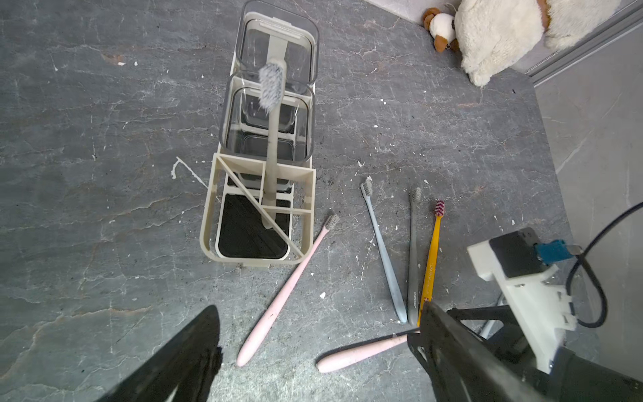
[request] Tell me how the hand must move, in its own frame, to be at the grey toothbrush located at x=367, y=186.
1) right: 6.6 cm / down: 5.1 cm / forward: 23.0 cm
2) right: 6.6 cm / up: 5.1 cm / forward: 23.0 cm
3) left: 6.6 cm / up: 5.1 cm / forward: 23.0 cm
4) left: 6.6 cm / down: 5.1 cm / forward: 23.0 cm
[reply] 1)
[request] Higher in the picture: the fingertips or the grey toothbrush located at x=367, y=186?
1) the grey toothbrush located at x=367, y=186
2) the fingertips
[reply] 1)
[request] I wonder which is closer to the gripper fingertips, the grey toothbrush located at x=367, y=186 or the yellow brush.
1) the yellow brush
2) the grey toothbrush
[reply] 2)
